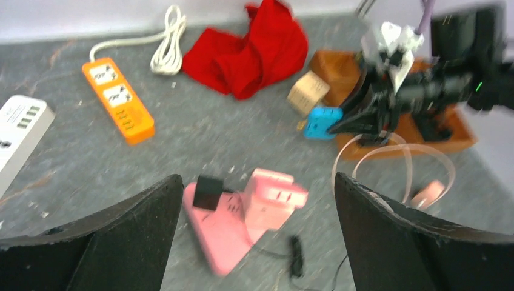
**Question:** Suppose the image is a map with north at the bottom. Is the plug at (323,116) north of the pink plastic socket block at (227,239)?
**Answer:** No.

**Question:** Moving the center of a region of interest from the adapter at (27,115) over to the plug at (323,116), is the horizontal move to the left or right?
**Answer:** Right.

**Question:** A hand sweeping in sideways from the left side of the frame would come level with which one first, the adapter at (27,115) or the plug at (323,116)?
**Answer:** The adapter.

